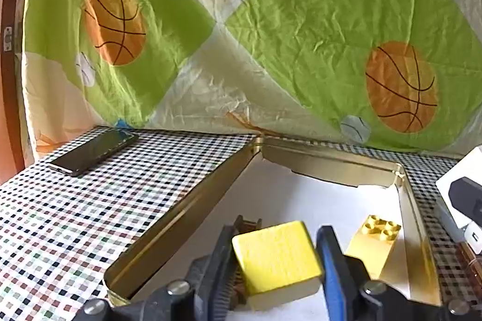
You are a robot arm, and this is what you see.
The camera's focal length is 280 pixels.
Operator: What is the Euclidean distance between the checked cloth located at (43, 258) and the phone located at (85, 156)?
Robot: 22cm.
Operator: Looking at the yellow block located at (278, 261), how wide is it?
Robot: 3cm.
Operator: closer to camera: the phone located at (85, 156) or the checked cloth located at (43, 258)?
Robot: The checked cloth.
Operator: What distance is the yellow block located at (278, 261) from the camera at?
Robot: 10cm.
